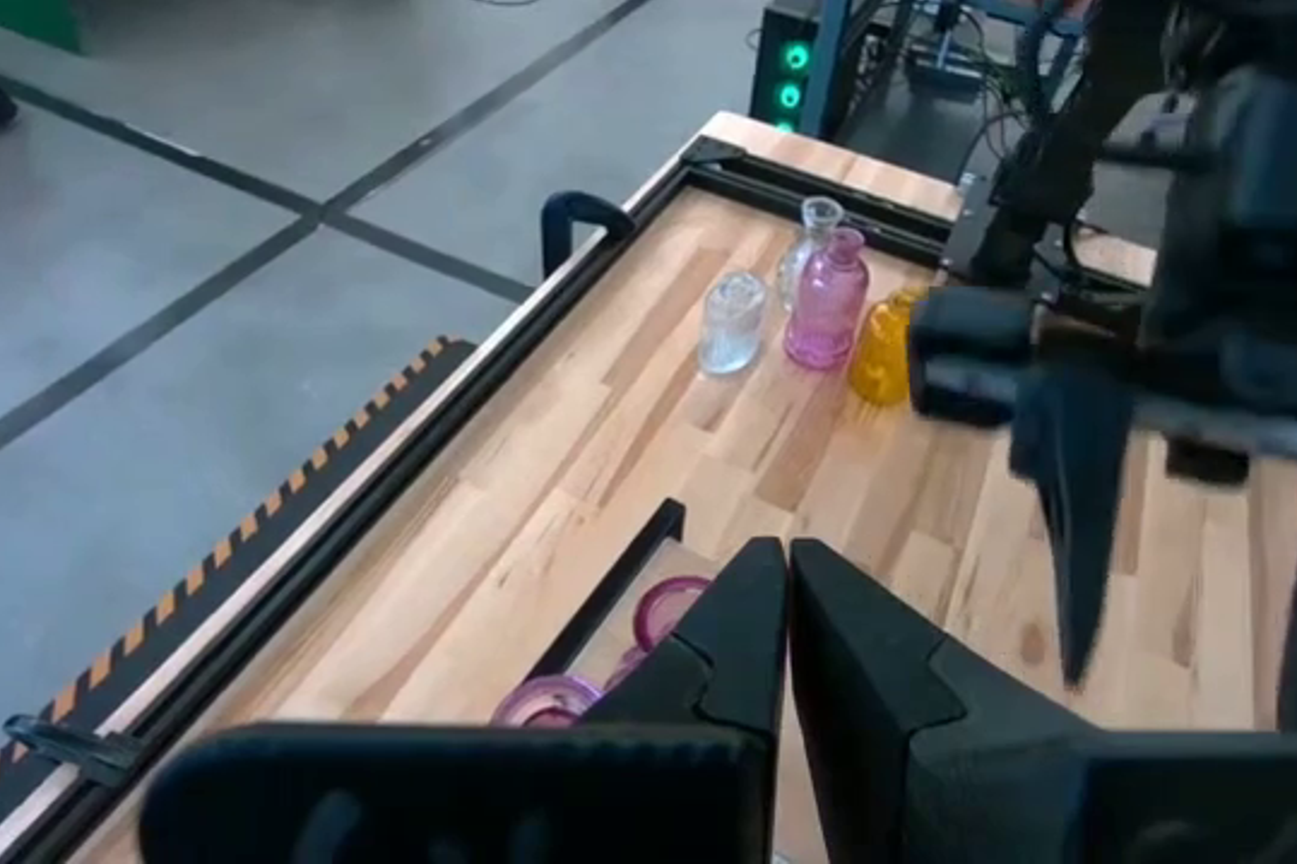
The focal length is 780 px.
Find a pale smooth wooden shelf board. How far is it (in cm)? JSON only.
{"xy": [607, 432], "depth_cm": 65.4}
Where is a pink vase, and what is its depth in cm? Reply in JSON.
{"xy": [831, 285], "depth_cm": 67.2}
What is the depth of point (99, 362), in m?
1.770
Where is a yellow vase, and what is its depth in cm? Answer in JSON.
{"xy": [879, 362], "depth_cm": 68.3}
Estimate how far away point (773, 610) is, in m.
0.081
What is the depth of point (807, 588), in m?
0.088
